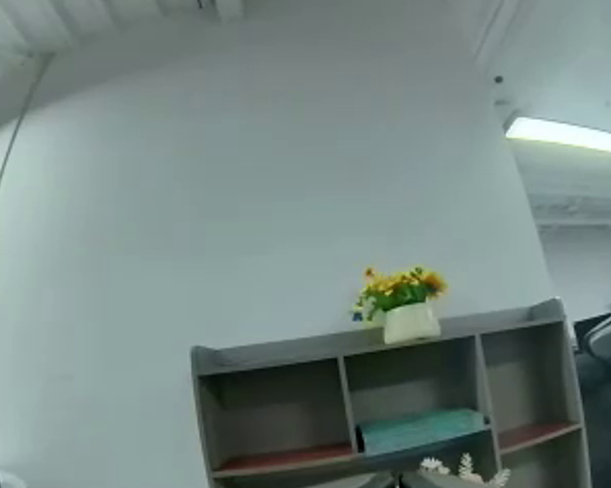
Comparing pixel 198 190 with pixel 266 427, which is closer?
pixel 266 427

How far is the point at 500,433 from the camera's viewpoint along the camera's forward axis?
539mm

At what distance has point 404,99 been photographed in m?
0.989

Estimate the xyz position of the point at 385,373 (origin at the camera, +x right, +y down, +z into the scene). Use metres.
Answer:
(0.172, 0.291, 0.643)

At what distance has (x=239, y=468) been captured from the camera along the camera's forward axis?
516 millimetres

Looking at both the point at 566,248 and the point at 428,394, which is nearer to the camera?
the point at 428,394

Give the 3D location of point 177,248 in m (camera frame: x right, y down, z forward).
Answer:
(-0.330, 0.003, 0.835)

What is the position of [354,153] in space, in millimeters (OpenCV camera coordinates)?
(132, -262, 901)

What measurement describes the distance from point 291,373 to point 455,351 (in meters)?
0.391

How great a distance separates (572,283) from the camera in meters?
2.915

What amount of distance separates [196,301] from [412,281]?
0.514 meters

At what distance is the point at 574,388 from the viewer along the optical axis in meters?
0.484

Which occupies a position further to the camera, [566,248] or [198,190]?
[566,248]

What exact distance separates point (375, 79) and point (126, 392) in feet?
3.839

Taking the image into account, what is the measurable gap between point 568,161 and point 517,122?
1653mm

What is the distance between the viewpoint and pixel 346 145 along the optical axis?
36.06 inches

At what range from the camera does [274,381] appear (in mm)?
666

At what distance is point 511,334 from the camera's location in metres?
0.639

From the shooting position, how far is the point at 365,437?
0.490 m

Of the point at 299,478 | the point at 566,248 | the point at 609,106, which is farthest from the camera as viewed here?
the point at 566,248

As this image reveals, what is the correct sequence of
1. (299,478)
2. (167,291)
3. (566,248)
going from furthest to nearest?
(566,248) > (167,291) > (299,478)

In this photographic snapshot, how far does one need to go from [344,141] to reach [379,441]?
0.795 meters

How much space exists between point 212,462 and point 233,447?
8.5 cm
